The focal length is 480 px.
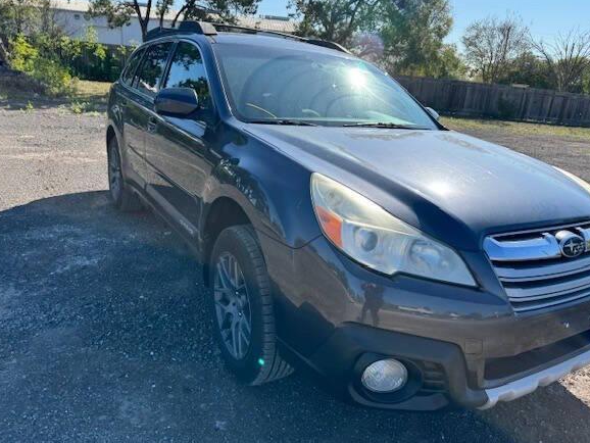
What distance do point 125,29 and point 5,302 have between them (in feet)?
165

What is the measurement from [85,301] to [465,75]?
131 ft

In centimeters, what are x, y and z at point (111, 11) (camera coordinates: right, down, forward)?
(-822, -941, 2189)

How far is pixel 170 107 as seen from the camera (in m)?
2.87

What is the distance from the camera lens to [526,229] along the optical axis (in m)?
1.98

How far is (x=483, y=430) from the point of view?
7.89 feet

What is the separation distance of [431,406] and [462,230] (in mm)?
715

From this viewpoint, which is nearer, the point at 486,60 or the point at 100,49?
the point at 100,49

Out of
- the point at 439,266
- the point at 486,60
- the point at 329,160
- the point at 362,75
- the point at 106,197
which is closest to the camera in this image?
the point at 439,266

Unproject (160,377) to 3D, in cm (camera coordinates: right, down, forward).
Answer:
(-72, 84, 263)

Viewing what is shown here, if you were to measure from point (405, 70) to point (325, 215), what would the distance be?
96.9ft

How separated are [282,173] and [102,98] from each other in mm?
17184

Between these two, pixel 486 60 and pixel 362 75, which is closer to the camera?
pixel 362 75

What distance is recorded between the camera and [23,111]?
12.8 metres

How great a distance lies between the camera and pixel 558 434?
241 centimetres

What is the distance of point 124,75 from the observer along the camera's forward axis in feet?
16.8

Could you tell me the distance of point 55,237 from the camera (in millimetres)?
4451

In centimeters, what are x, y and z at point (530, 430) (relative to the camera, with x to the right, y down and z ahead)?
(118, 105, 242)

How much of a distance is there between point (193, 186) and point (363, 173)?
1.30 m

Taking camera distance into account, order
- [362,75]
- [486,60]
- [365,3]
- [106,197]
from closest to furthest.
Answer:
[362,75] → [106,197] → [365,3] → [486,60]

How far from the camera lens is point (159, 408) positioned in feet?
7.86

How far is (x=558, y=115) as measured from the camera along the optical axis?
25649 mm

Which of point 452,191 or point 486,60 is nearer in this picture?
point 452,191
